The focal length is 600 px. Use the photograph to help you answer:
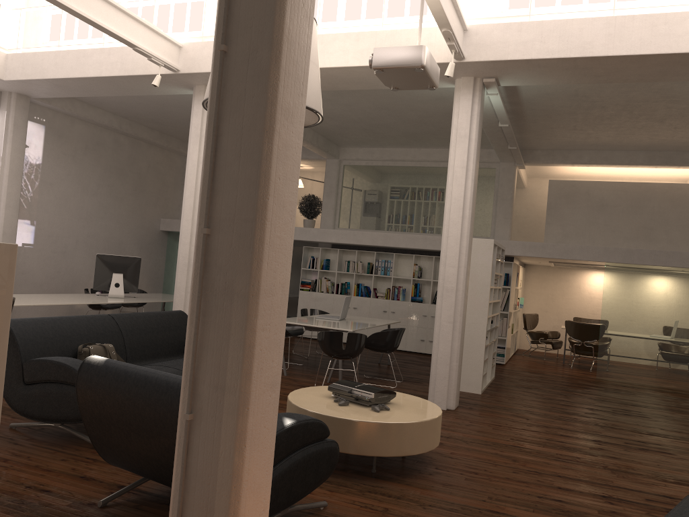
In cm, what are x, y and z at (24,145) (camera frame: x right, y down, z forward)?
(-678, -239, 1265)

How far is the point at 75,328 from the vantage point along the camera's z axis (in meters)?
6.79

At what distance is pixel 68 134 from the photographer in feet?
46.4

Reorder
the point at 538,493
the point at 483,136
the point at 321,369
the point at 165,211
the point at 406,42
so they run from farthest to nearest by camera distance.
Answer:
1. the point at 165,211
2. the point at 483,136
3. the point at 321,369
4. the point at 406,42
5. the point at 538,493

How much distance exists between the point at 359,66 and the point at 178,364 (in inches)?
197

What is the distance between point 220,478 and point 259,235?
123 centimetres

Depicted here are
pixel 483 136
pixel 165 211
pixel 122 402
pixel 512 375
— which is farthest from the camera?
pixel 165 211

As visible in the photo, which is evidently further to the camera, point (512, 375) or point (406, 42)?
point (512, 375)

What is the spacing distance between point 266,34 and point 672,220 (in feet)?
45.3

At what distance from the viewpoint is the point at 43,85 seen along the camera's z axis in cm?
1164

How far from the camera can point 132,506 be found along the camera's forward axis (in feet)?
14.9

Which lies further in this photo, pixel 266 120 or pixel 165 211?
pixel 165 211

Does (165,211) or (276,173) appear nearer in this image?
(276,173)

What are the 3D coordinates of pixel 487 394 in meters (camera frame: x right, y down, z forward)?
(2.50, 2.37, 10.43)

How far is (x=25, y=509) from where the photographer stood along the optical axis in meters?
4.31

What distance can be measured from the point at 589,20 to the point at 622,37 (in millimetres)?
483

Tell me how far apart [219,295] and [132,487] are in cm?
252

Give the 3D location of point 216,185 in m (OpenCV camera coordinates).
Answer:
(-0.66, -0.38, 3.07)

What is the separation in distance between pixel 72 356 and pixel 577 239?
1218cm

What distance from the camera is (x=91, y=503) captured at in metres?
4.52

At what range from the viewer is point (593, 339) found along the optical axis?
47.9 feet

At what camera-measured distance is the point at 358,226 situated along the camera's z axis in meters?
16.5

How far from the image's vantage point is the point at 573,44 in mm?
7835
